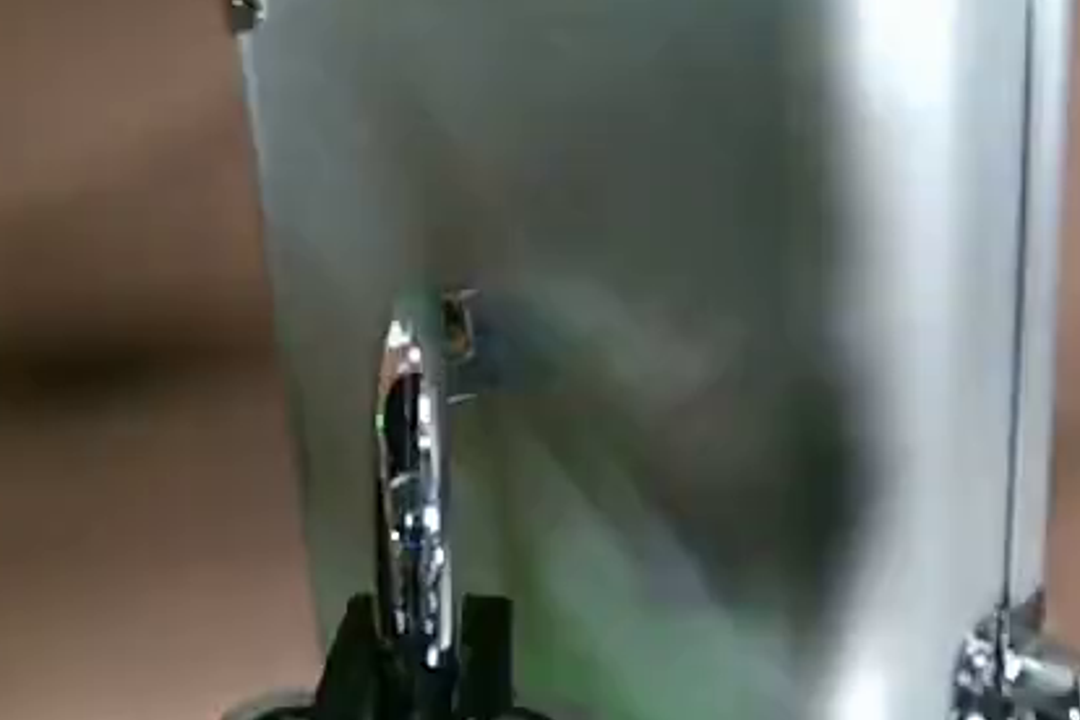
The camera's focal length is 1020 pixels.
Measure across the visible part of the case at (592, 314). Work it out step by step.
Real size ≈ 13.7 cm
Opposite edges: (278, 325), (1052, 300)
Size in the image = √((1052 - 278)² + (325 - 300)²) = 774 px
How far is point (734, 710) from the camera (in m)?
0.15
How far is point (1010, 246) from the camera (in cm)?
13.8
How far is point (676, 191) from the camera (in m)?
0.14
